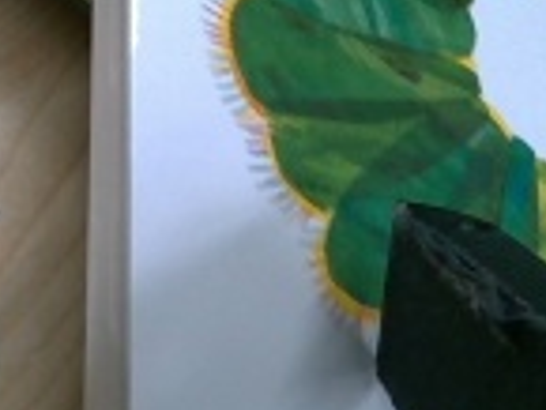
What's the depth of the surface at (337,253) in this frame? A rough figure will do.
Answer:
I'd say 10 centimeters.
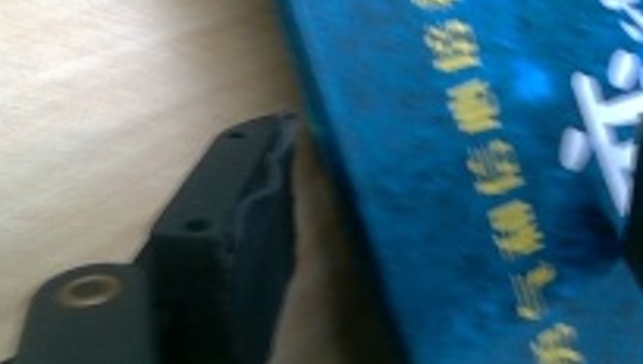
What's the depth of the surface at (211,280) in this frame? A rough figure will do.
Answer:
I'd say 7 centimeters.
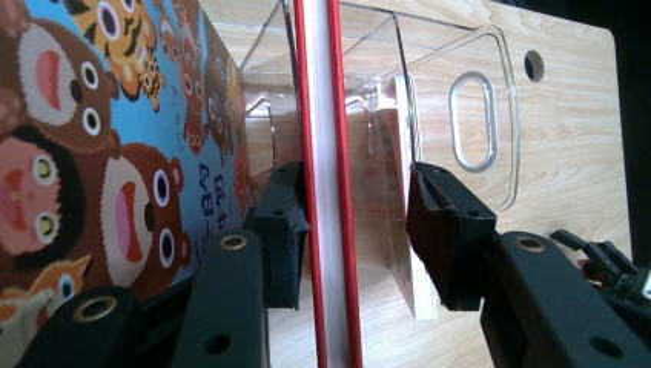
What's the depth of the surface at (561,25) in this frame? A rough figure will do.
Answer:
I'd say 54 centimeters.
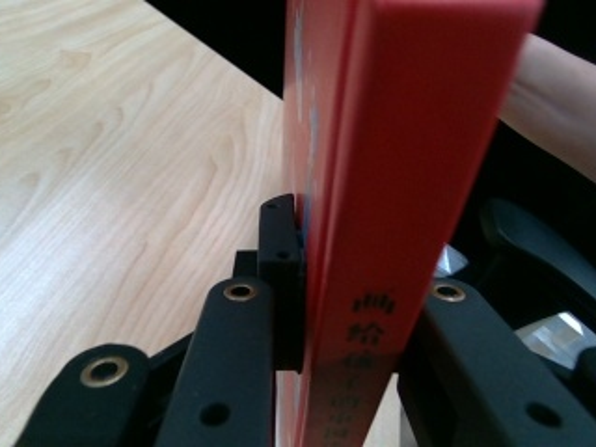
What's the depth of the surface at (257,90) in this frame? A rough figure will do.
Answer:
I'd say 54 centimeters.
